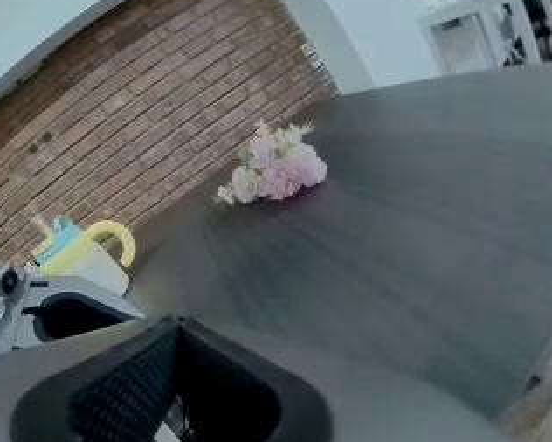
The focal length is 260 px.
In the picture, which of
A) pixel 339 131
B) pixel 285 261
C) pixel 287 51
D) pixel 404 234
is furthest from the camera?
pixel 287 51

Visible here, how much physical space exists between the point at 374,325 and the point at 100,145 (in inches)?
36.39

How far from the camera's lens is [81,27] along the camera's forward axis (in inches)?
21.91

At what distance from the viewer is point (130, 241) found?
1.488 feet

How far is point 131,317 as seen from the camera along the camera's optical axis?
182 millimetres

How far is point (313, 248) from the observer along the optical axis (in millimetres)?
302

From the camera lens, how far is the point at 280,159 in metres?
0.39

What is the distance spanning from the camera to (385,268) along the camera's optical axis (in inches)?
9.24

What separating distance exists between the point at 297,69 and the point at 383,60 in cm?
32.9

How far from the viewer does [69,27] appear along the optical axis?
510mm

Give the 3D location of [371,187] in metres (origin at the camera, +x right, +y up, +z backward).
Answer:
(0.117, 0.039, -0.336)

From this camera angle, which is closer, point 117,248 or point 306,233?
point 306,233

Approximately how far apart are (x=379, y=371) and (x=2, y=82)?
1080mm

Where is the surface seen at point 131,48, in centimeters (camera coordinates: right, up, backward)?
(-46.0, 60.8, -70.2)

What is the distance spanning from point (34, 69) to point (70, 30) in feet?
0.69

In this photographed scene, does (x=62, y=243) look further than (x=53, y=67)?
No

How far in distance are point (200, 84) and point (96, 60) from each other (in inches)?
15.18

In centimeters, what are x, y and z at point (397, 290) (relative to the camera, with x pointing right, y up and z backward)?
(9.5, -5.4, -21.2)

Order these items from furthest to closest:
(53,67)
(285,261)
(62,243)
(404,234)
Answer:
(53,67), (62,243), (285,261), (404,234)

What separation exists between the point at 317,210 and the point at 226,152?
67.9 centimetres

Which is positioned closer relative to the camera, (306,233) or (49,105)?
(306,233)

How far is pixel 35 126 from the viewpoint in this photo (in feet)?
2.02

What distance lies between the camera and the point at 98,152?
749 mm
